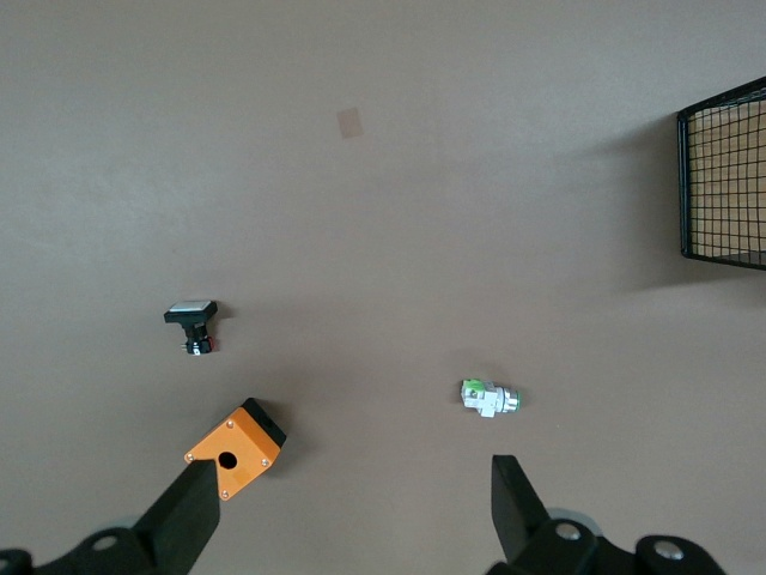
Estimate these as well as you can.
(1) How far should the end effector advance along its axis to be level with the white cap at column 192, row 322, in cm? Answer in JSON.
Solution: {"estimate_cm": 36.2}
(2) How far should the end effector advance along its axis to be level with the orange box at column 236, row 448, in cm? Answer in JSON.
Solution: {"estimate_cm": 34.1}
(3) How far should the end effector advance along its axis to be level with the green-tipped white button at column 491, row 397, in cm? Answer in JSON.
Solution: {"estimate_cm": 34.9}
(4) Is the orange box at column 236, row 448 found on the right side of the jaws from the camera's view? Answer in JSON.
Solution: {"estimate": false}
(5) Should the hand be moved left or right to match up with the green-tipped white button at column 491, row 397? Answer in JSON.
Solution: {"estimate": "right"}
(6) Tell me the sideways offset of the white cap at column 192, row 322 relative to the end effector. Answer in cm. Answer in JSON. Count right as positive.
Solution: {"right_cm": -21.2}
